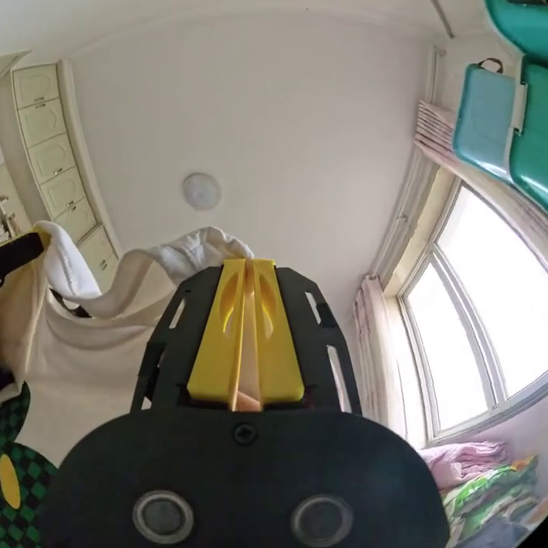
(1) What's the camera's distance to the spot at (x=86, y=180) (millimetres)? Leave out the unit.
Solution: 2431
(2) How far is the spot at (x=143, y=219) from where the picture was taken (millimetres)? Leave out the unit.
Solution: 3022
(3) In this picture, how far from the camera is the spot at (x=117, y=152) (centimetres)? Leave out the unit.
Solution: 228.8
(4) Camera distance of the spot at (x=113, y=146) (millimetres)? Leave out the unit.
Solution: 2228
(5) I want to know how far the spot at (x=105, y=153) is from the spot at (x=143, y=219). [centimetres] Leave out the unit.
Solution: 119.2
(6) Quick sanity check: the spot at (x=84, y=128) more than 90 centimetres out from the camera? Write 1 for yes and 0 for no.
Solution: 1
